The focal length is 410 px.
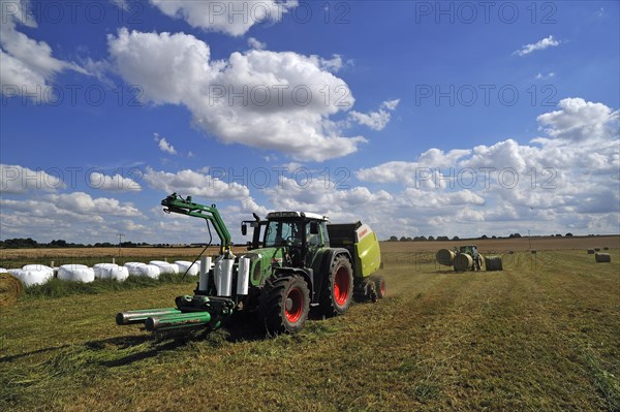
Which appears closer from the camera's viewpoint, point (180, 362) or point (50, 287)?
point (180, 362)

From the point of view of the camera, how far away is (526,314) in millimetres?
9406

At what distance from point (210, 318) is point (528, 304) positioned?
8.52m

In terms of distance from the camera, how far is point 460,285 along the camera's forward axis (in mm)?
15867

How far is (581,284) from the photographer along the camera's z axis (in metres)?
15.2

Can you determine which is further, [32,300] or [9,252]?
[9,252]

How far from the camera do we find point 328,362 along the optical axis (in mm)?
5902

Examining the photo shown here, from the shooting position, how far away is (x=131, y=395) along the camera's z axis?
15.6ft

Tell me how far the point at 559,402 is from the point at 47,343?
26.7 ft

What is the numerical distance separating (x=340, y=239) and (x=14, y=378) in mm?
8424

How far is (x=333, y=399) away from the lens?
15.1ft

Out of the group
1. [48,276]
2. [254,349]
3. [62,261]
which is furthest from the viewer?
[62,261]

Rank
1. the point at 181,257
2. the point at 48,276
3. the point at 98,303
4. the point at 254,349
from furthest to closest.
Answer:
the point at 181,257 → the point at 48,276 → the point at 98,303 → the point at 254,349

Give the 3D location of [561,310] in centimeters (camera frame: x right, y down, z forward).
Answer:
(606, 252, 988)

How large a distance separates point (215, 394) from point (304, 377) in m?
1.16

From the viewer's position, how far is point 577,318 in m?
8.89

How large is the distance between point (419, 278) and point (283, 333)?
42.2 ft

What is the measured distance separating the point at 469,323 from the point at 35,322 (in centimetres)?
988

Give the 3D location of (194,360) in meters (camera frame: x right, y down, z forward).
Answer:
(-1.71, 2.30, 6.09)

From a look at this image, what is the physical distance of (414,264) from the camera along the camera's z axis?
29531 millimetres

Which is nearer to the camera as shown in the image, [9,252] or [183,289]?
[183,289]

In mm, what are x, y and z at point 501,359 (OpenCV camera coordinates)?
(2787, 2238, 5961)

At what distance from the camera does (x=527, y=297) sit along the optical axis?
12.0m
